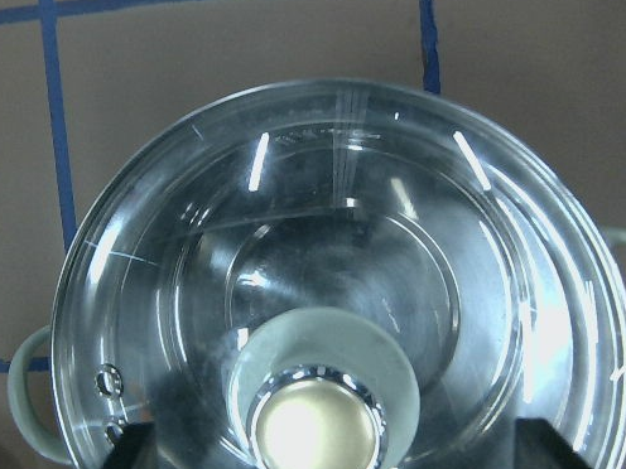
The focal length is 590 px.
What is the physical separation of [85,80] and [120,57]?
1.11 inches

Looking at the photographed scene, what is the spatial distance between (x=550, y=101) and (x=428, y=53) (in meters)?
0.08

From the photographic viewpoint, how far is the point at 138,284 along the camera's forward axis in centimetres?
27.5

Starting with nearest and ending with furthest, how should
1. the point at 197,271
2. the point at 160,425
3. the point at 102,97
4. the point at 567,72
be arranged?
the point at 160,425 < the point at 197,271 < the point at 567,72 < the point at 102,97

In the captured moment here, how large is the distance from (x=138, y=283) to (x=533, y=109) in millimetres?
248

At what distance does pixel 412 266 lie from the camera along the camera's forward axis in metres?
0.31

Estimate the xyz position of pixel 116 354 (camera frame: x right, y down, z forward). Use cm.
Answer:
(-9.0, 5.5, 26.7)

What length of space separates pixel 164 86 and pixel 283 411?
25.7cm

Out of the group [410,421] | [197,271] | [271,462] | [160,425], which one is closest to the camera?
[271,462]

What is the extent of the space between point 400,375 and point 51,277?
28.1cm

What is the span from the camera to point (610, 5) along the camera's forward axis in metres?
0.34

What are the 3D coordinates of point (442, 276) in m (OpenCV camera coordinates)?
(0.066, 0.022, 0.306)

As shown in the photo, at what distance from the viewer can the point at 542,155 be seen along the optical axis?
1.172 feet

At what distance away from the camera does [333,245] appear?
0.32 m

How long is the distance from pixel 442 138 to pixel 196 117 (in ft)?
0.34

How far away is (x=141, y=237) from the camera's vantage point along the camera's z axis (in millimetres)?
266

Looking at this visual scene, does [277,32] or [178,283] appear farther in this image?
[277,32]

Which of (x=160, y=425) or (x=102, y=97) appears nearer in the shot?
(x=160, y=425)

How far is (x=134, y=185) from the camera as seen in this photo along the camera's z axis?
9.74 inches

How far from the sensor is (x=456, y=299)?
0.30 meters

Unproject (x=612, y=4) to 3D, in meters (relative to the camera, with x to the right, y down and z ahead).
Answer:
(0.174, -0.134, 0.344)

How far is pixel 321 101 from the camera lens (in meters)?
0.25

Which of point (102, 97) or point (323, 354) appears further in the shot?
point (102, 97)
